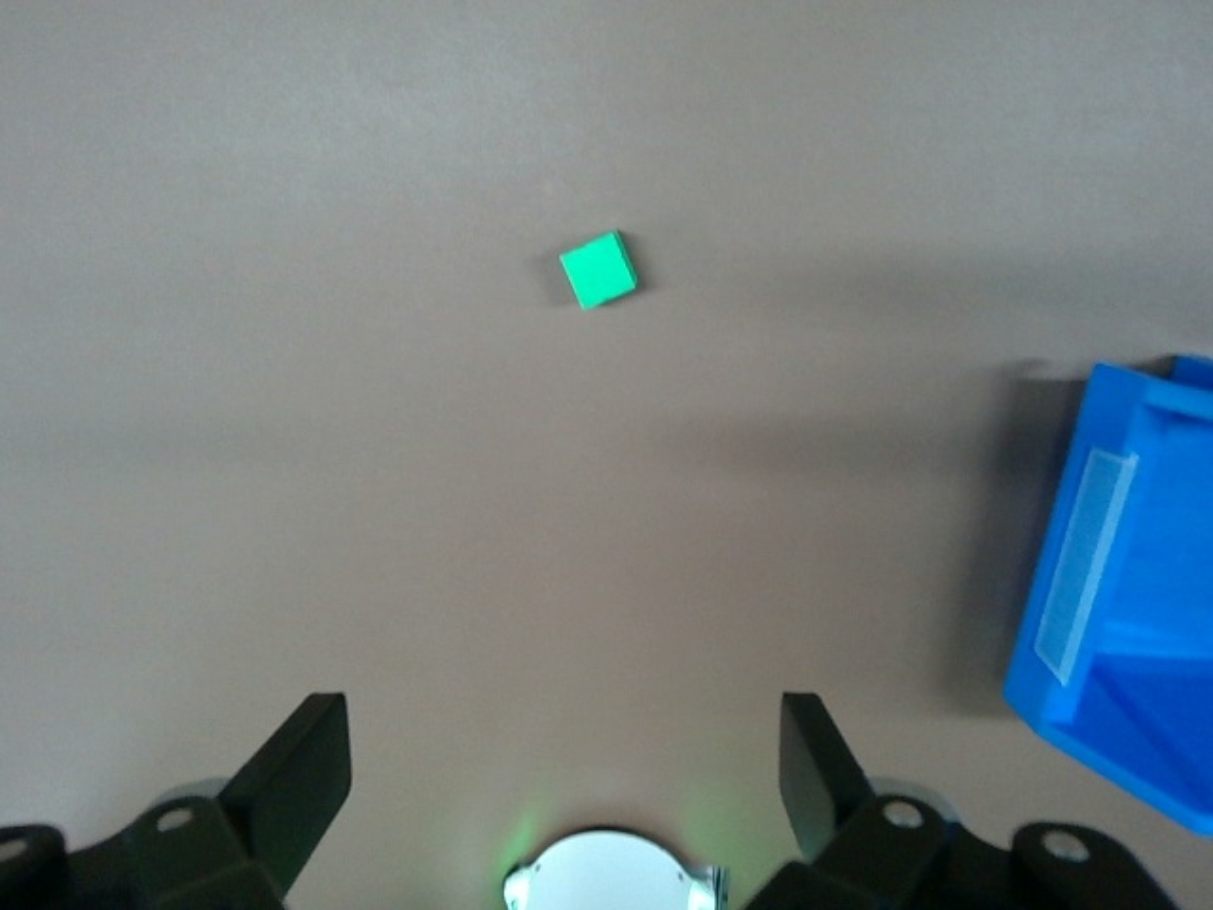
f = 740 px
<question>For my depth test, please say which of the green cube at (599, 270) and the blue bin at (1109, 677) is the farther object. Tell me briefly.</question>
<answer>The blue bin is deeper.</answer>
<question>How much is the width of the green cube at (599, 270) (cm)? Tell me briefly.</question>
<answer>3.6 centimeters wide.</answer>
